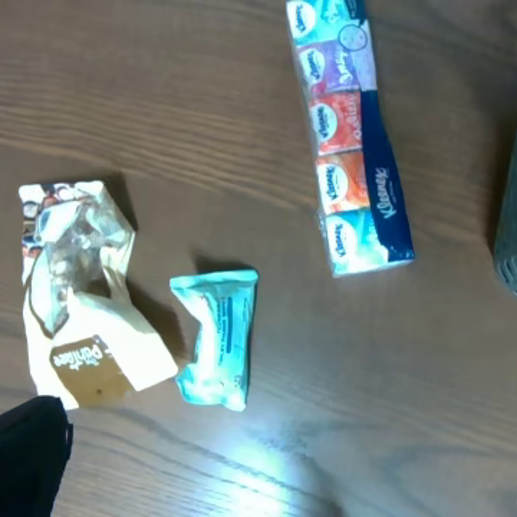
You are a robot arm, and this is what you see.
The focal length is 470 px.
Input: If the small teal soft packet at column 214, row 295 moves to the left, does it get farther from the gripper?
Output: Yep
Input: Pretend the robot grabs the plastic packet at column 364, row 210 and brings it to the small teal soft packet at column 214, row 295. Does the gripper carry it left or right in the frame?
Output: left
Input: Considering only the image's vertical axis, to reach the small teal soft packet at column 214, row 295, which way does the plastic packet at column 364, row 210 need to move?
Output: down
